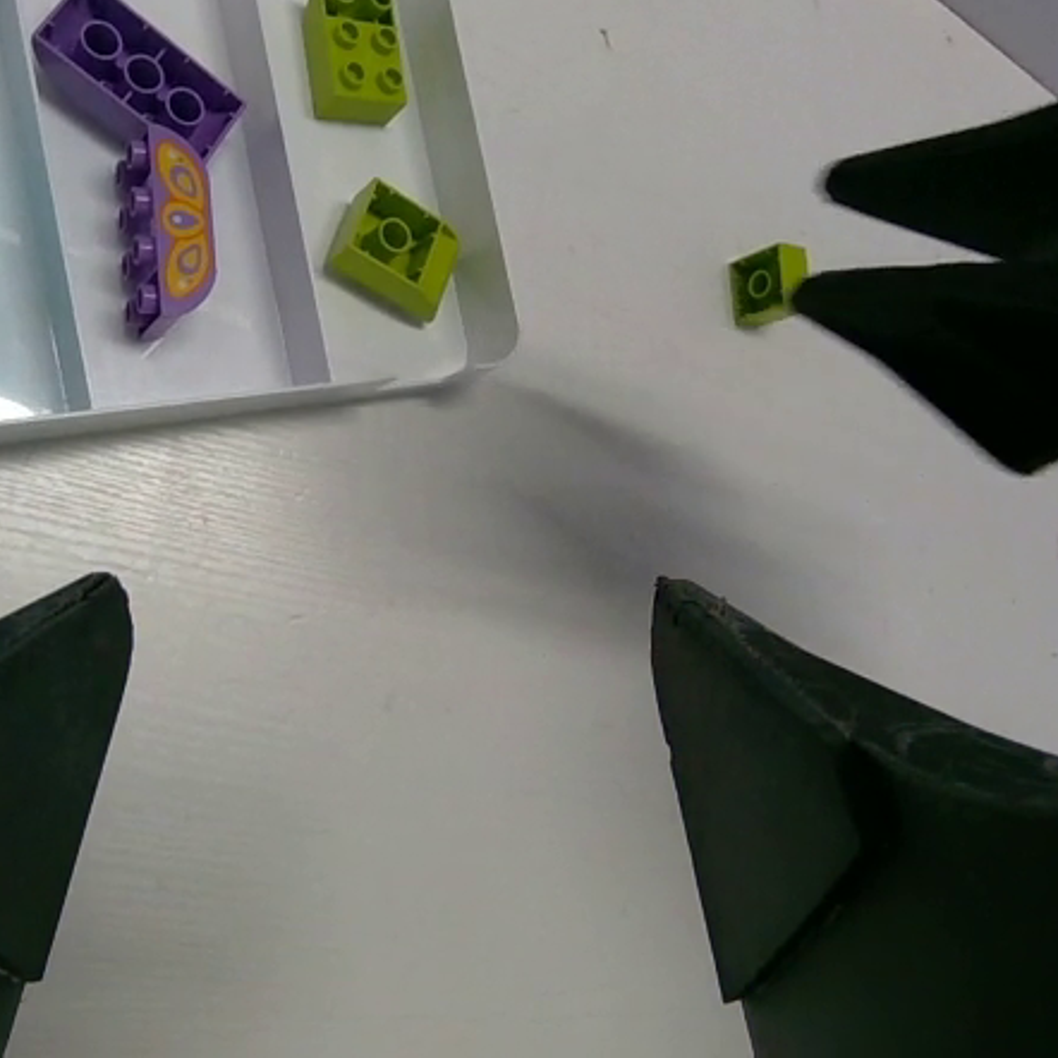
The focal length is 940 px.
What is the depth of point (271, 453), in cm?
34.2
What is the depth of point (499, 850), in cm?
36.8
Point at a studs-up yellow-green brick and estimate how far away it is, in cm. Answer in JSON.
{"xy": [350, 17], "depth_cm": 36.1}
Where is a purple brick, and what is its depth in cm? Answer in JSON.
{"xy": [116, 70], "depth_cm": 31.3}
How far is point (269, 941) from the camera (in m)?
0.320
